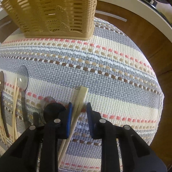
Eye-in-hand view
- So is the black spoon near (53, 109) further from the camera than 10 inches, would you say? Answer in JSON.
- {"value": false}
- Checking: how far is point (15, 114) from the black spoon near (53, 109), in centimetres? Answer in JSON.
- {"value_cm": 9.1}
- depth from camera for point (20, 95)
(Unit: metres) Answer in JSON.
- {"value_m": 0.118}
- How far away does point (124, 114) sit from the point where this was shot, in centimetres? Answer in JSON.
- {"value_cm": 12.9}
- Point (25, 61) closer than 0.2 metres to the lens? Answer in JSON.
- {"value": true}
